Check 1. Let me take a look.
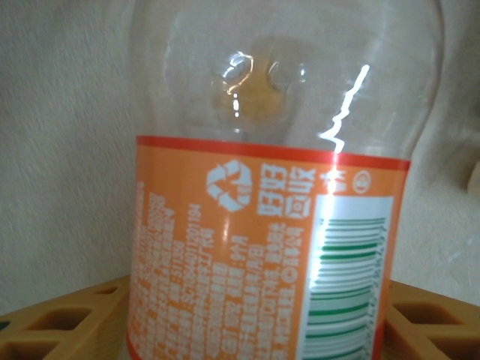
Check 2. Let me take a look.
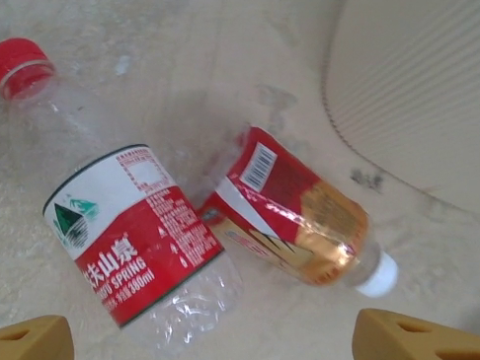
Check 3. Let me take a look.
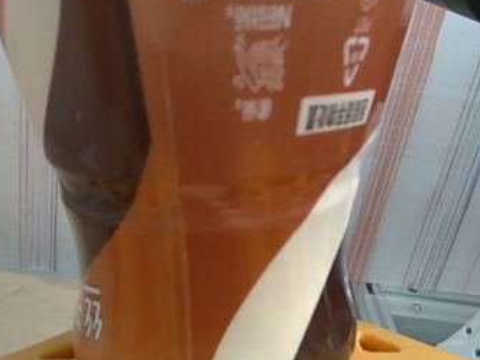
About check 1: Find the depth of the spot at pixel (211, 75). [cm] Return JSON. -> {"estimate_cm": 8.8}
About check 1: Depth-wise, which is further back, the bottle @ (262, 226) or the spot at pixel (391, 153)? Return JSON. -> {"estimate": "spot at pixel (391, 153)"}
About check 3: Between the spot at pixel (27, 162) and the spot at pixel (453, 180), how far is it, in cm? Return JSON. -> {"estimate_cm": 53.7}
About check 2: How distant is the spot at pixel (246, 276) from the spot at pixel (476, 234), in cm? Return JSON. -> {"estimate_cm": 21.2}
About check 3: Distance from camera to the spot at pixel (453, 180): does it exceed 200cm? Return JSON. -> {"estimate": false}
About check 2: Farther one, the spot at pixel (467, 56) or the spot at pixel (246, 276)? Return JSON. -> {"estimate": "spot at pixel (246, 276)"}
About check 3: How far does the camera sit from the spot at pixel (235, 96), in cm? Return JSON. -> {"estimate_cm": 4.8}
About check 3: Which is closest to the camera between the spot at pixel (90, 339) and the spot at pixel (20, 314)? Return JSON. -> {"estimate": "spot at pixel (90, 339)"}
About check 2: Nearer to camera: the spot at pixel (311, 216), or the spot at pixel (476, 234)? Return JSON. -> {"estimate": "spot at pixel (311, 216)"}
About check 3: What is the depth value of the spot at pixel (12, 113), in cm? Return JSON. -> {"estimate_cm": 66.5}
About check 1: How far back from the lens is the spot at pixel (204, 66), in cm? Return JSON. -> {"estimate_cm": 8.8}
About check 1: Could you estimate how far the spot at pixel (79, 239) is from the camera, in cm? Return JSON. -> {"estimate_cm": 9.3}
